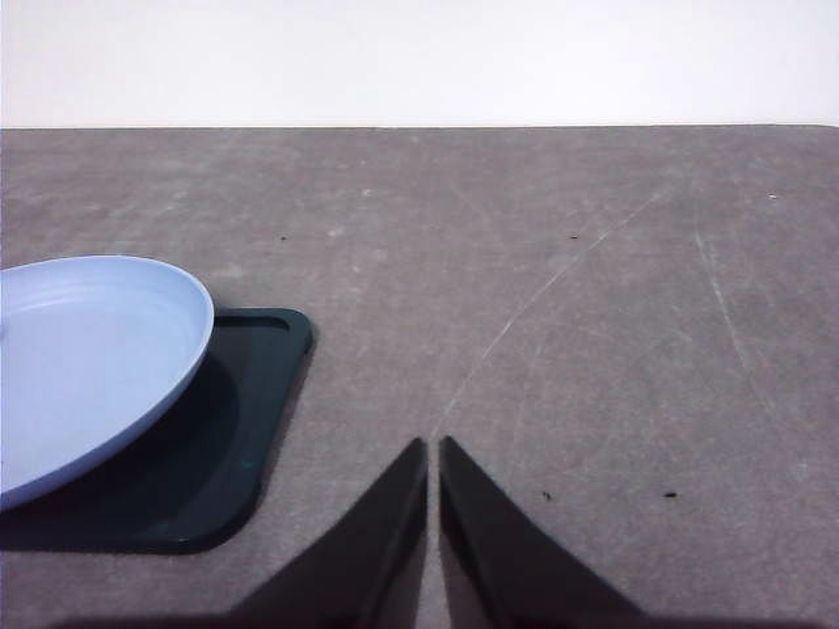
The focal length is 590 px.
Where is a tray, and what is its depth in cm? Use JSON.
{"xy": [222, 459], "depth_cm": 26.8}
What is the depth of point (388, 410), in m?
0.302
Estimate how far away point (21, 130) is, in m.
0.706
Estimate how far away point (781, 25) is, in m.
0.635
